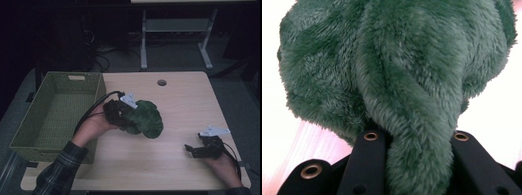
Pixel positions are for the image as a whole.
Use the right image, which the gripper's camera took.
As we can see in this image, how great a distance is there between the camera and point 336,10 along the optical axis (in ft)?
0.299

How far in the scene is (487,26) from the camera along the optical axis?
82 millimetres

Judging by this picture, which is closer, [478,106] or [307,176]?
[307,176]

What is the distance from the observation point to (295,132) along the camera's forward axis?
0.831 ft

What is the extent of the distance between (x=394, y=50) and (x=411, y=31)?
0.036 ft

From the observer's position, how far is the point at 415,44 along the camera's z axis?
76 millimetres

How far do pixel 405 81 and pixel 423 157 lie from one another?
31 mm

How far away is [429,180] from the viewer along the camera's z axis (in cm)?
6.3

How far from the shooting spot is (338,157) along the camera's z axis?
0.242 m

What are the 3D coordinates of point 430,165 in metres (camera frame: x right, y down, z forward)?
(0.014, 0.025, 0.064)

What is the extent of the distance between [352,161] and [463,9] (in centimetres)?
7.9

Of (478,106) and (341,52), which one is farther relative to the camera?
(478,106)

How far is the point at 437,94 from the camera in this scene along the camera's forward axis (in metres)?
0.075

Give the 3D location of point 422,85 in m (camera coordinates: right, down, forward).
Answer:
(0.013, -0.005, 0.076)

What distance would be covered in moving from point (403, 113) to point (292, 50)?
68mm

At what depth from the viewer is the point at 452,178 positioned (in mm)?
66
